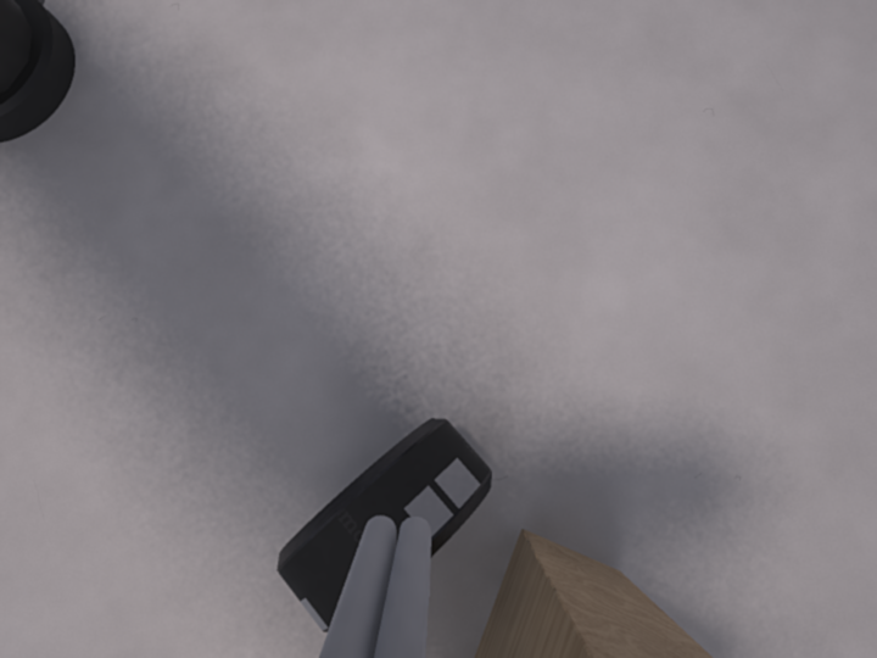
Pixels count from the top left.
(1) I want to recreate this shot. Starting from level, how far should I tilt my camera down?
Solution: Roughly 79°
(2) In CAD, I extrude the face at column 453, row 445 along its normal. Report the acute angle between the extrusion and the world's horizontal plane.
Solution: Roughly 24°
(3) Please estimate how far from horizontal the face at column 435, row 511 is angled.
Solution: Roughly 29°
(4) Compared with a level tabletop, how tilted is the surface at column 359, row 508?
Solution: Roughly 6°
